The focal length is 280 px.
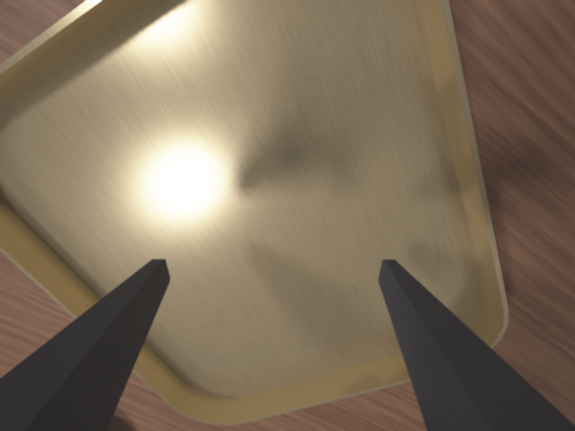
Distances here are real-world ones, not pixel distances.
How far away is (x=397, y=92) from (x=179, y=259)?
15.9cm

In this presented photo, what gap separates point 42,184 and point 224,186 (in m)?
0.106

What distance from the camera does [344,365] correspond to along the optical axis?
0.733ft

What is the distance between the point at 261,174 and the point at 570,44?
0.156 meters

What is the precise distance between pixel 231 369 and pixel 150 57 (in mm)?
225

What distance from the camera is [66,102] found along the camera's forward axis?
0.464ft

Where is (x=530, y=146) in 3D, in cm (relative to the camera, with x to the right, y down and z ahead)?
(12.8, -3.6, 14.7)

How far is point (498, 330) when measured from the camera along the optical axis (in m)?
0.176

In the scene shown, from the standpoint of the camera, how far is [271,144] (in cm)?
14.8

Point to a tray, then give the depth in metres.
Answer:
(251,187), 0.159 metres

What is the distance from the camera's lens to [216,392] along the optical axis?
24.5 centimetres

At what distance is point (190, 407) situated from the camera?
0.231 metres

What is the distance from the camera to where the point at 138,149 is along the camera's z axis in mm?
151

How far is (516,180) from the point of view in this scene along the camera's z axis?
155mm

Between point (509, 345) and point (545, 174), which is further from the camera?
point (509, 345)

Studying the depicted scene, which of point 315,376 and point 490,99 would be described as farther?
point 315,376

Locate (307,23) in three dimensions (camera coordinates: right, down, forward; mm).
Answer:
(9, -85, 124)

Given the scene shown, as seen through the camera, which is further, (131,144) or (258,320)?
(258,320)
